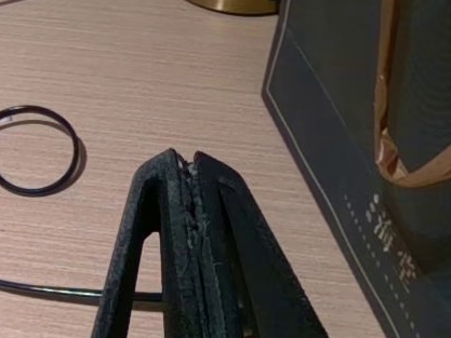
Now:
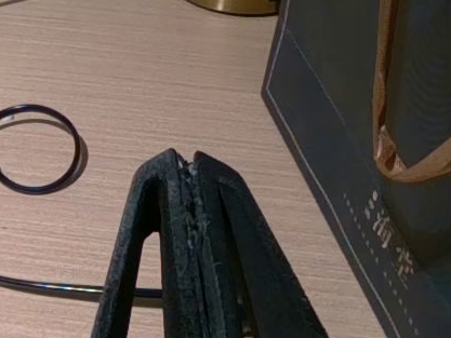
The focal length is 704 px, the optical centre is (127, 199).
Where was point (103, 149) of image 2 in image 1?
[102, 151]
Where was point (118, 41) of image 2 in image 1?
[117, 41]
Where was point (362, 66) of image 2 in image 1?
[363, 68]
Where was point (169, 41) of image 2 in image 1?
[168, 41]
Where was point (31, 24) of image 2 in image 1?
[30, 24]
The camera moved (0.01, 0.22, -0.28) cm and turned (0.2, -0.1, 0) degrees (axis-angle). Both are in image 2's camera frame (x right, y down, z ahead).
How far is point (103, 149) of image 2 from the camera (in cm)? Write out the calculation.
Match in image 1: (102, 151)
Lens distortion: small
Without the rotation = (102, 151) rotated by (-0.2, 0.1, 0) degrees = (103, 153)
Shift in y = 153 - 149 = 4 px, too small to triangulate
Depth: about 39.7 cm
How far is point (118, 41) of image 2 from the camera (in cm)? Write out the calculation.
Match in image 1: (117, 41)
Lens distortion: small
Without the rotation = (117, 41) rotated by (-0.2, 0.1, 0) degrees = (118, 44)
Shift in y = 44 - 41 = 3 px, too small to triangulate
Depth: about 47.5 cm
